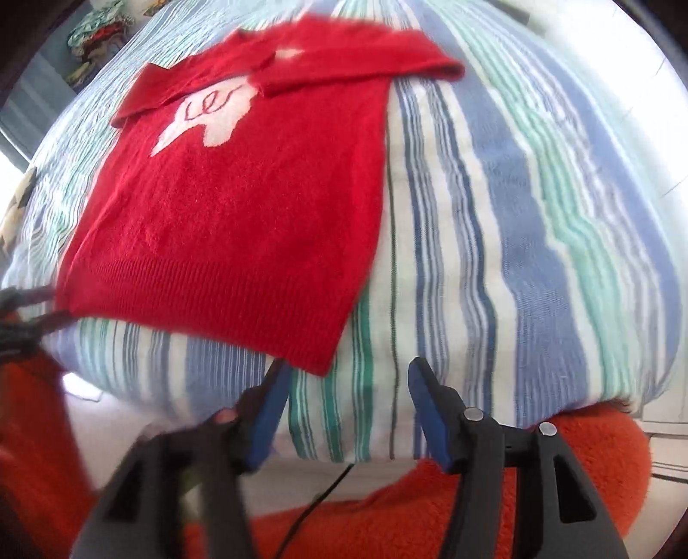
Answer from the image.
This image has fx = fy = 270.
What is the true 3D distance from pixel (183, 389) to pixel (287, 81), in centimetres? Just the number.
28.3
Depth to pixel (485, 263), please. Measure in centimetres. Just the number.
14.9
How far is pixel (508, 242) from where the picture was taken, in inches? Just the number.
6.1
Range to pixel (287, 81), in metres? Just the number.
0.201
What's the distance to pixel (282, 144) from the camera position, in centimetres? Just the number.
17.7
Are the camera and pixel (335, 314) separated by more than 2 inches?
Yes.
